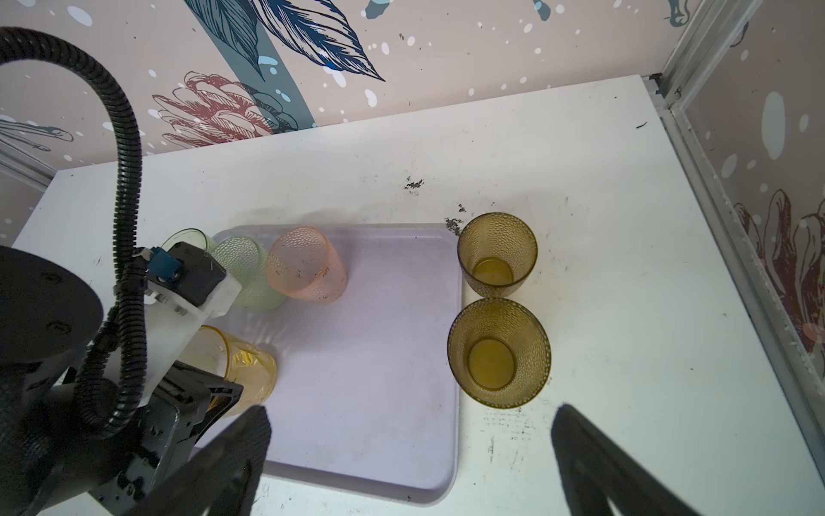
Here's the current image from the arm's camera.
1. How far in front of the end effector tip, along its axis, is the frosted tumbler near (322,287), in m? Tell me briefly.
Roughly 0.203 m.
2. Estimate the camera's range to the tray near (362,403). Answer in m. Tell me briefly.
Around 0.315 m.
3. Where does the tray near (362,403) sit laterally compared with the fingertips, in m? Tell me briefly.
Something like 0.050 m to the left.
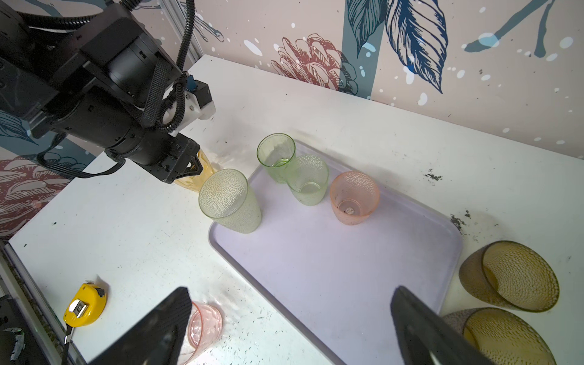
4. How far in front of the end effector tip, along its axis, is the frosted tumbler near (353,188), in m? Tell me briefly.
Roughly 0.257 m.
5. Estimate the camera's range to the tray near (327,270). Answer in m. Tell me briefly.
Around 0.345 m.
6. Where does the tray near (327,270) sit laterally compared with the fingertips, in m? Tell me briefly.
Something like 0.064 m to the right.
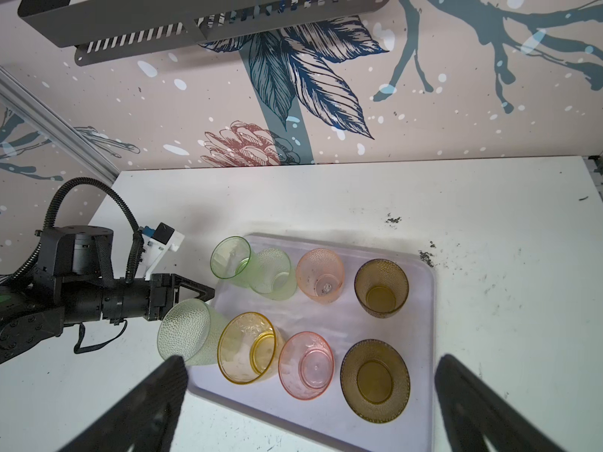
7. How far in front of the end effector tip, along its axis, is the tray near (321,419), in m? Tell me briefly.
Roughly 0.141 m.
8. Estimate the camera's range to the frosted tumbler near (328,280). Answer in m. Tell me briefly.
Around 0.454 m.
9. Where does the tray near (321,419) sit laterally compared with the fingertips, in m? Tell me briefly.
Something like 0.016 m to the right.
